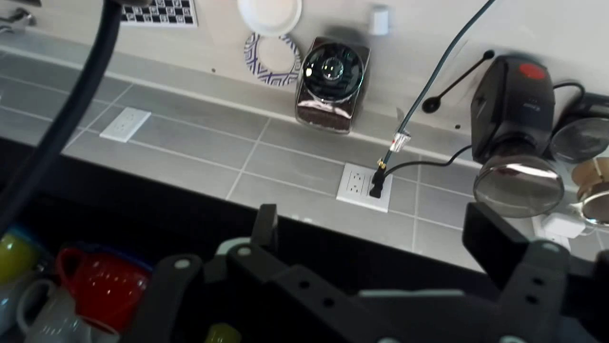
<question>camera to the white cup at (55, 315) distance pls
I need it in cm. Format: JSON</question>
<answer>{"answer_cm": 48}</answer>
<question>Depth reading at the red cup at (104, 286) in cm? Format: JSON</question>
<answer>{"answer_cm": 33}</answer>
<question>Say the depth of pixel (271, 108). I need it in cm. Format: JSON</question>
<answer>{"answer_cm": 90}</answer>
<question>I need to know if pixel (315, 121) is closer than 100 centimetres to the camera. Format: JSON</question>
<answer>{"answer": true}</answer>
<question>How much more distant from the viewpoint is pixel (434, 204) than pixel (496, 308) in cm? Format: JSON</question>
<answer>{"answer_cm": 70}</answer>
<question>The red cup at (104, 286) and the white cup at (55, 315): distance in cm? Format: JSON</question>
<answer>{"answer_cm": 23}</answer>
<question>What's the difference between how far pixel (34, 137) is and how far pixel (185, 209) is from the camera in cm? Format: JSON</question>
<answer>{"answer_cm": 50}</answer>
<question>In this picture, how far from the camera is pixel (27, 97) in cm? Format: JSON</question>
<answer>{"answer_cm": 89}</answer>
